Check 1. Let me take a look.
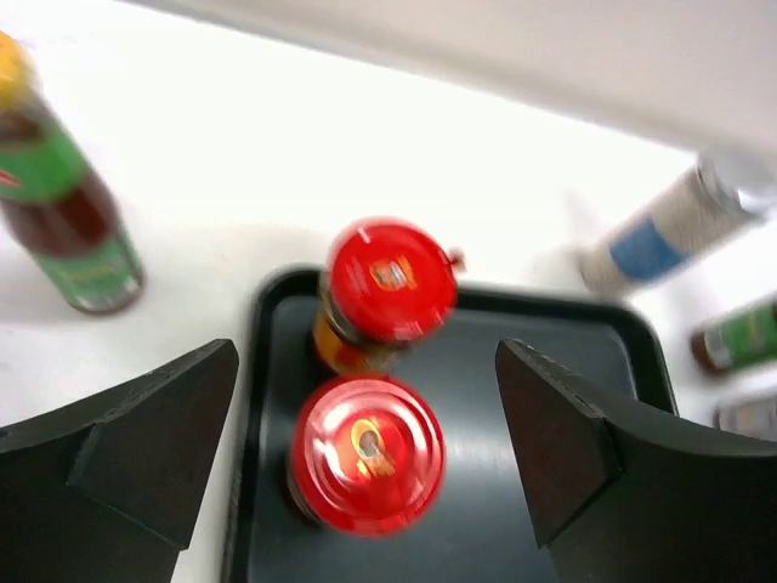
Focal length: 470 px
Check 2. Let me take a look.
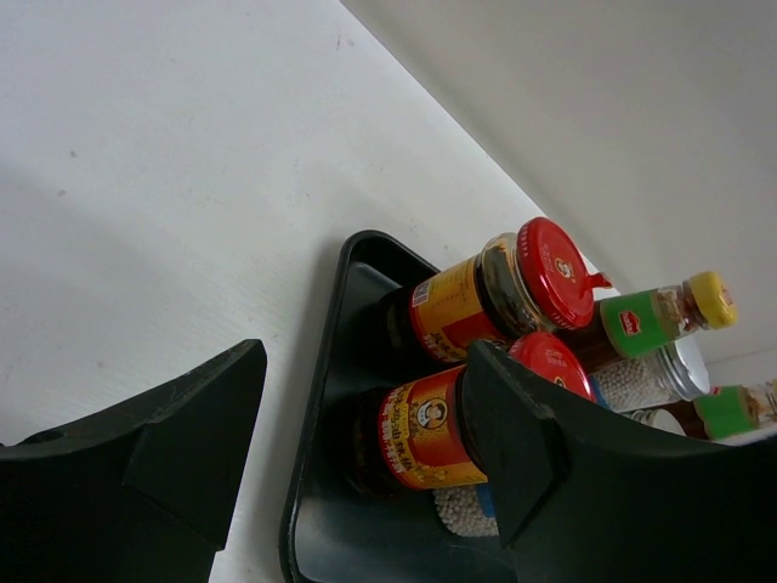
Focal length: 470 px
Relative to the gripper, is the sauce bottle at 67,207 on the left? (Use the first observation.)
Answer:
yes
